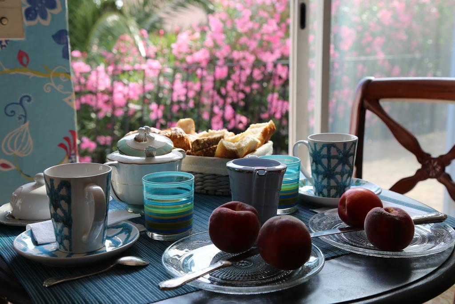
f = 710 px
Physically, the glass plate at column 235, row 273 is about 182 millimetres in length.
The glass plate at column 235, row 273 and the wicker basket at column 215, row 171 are 347 millimetres apart.
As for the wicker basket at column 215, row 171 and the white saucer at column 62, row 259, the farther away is the wicker basket.
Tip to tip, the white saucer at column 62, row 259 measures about 153 millimetres.
